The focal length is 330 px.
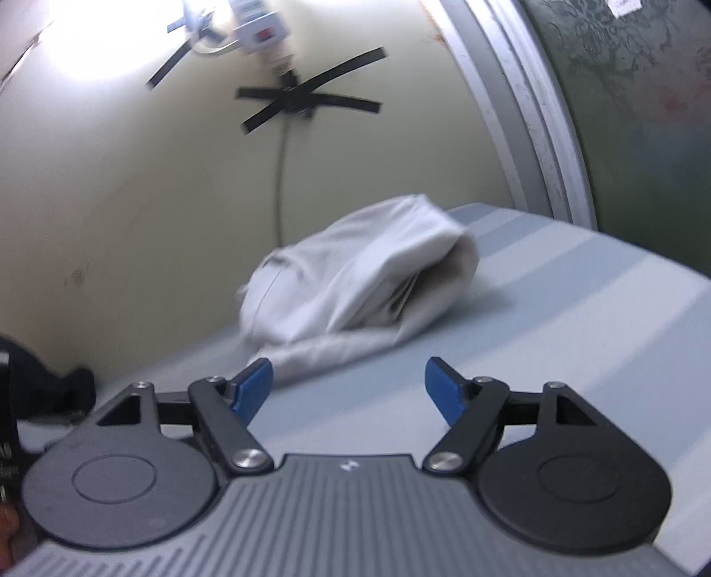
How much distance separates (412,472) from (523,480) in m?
0.021

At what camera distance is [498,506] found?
4.2 centimetres

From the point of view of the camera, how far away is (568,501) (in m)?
0.039

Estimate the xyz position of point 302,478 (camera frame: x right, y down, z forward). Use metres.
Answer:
(-0.009, 0.034, 0.054)

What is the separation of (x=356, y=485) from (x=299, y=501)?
0.035ft

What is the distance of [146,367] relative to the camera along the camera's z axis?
0.474m

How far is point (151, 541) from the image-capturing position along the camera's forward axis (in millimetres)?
32

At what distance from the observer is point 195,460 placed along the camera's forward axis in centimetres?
5.4

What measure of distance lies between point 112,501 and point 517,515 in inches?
2.66

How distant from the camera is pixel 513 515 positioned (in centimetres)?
4.0

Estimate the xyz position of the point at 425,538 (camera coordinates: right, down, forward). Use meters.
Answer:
(0.011, 0.036, 0.039)

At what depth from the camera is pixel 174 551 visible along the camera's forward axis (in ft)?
0.104

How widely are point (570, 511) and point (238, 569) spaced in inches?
2.03

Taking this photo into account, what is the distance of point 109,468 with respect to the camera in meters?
0.045

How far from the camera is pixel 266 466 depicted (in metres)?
0.057

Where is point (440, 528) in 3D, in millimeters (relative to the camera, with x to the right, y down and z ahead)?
(14, 36, 40)

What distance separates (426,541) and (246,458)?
3.8cm
